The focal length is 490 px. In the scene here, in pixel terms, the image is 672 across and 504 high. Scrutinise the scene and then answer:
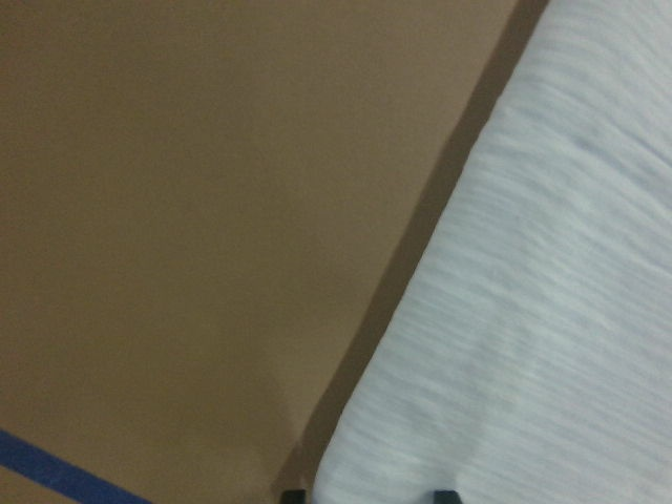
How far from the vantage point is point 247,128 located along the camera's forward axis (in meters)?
0.147

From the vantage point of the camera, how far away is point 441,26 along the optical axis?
0.150m

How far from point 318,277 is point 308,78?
0.199 ft

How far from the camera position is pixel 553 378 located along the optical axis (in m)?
0.154

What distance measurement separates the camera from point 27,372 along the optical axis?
14.6 centimetres

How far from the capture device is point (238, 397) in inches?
5.97

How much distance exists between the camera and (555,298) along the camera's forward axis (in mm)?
152

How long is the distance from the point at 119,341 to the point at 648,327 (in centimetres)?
16.7

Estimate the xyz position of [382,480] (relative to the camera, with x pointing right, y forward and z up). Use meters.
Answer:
(0.014, 0.150, -0.069)

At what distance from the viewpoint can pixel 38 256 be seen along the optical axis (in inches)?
5.68

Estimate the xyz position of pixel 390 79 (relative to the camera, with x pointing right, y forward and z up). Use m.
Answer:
(0.016, 0.150, 0.054)

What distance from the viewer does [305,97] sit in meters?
0.148

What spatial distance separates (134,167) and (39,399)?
0.076 m

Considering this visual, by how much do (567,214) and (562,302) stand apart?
2.7 centimetres

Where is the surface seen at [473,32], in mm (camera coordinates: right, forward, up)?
(42, 151, 69)

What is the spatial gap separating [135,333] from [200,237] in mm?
35

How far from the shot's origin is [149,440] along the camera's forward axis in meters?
0.150
